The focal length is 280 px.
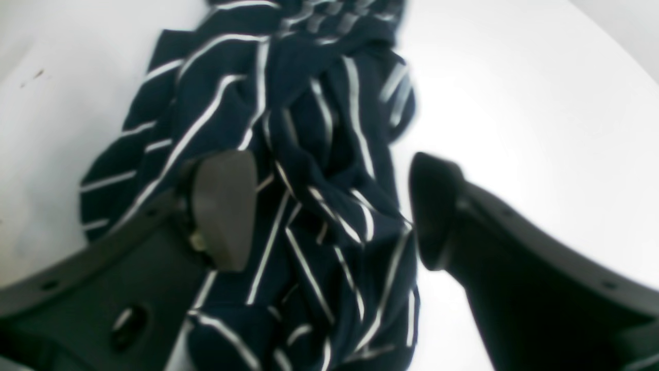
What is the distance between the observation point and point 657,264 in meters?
0.285

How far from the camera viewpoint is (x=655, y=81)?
389mm
